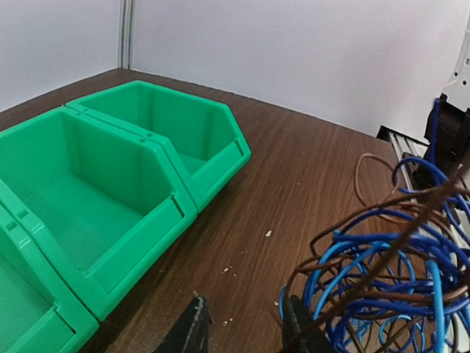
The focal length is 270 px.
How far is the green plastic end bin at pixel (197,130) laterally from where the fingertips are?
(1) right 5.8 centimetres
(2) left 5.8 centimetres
2
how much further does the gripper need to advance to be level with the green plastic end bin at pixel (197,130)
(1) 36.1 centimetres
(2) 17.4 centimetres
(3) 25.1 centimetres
3
